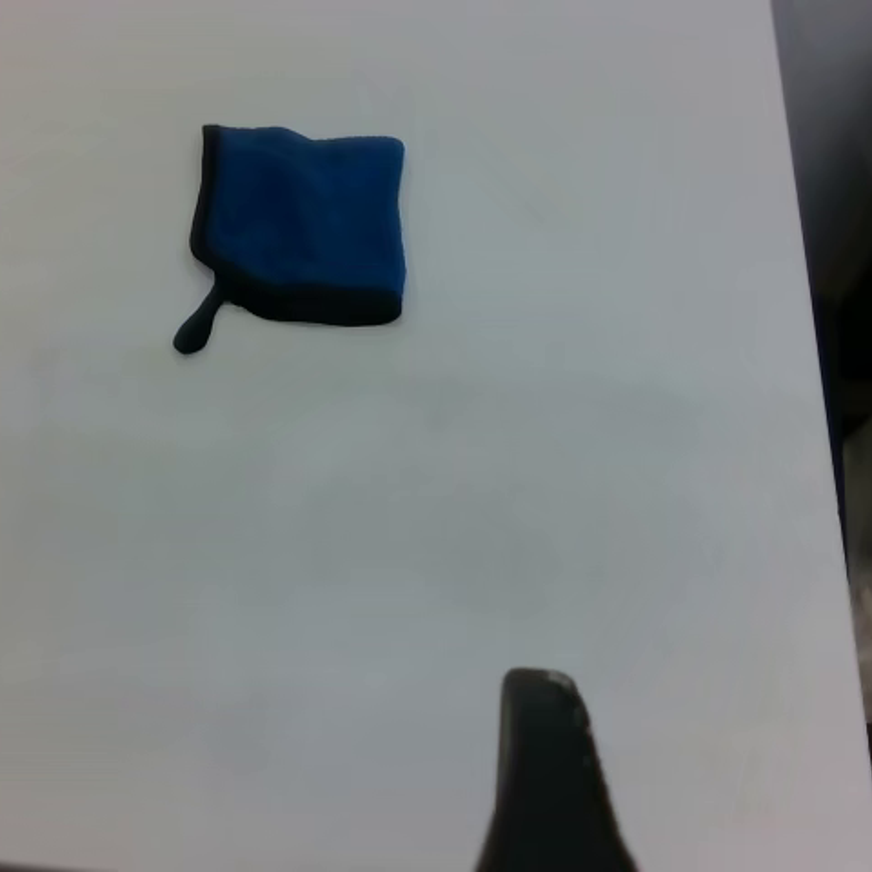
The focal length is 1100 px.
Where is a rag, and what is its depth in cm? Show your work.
Pixel: (302, 224)
Endpoints: (189, 239), (401, 245)
Size in the image = √((401 − 189)² + (245 − 239)²) = 212 px
Real size ≈ 11.2 cm
Depth = focal length × real size ÷ size in the image = 1100 × 11.2 ÷ 212 = 58.1 cm
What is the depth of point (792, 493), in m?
0.52
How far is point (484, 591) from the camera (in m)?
0.50
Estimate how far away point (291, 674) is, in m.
0.48
